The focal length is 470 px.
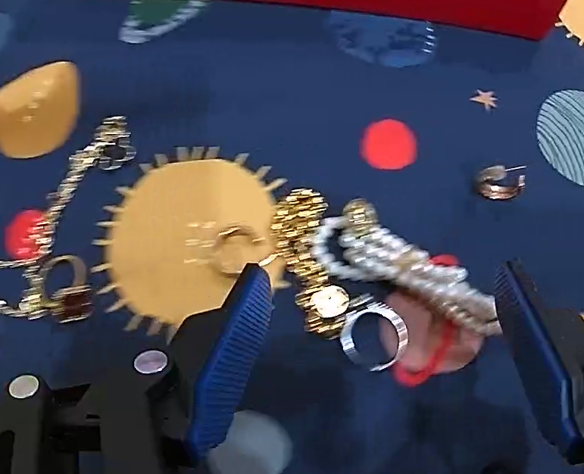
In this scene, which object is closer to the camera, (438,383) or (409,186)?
(438,383)

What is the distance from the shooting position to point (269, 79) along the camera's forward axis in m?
0.179

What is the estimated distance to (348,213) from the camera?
0.159 m

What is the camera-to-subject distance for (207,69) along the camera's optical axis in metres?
0.181

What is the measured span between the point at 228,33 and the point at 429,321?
0.143 m

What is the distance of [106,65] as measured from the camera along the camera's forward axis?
0.181m

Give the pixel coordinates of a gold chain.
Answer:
(42,237)

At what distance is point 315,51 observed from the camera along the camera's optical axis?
185 millimetres

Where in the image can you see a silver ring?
(373,337)

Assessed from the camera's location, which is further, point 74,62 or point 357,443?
point 74,62

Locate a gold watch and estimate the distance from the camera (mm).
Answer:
[308, 264], 154 mm

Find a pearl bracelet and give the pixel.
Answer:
[403, 269]

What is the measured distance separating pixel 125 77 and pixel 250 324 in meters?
0.127

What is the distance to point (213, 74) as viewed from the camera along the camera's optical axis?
0.591ft

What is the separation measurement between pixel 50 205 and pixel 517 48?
215mm

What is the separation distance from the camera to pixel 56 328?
144 millimetres

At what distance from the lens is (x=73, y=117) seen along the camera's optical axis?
0.171 meters

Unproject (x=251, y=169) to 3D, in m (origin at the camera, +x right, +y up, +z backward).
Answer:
(-0.015, 0.024, -0.167)

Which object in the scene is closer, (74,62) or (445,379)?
(445,379)

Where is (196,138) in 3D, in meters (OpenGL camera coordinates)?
(-0.037, 0.036, -0.170)

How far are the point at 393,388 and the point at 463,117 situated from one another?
0.357 feet

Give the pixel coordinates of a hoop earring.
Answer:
(498, 182)
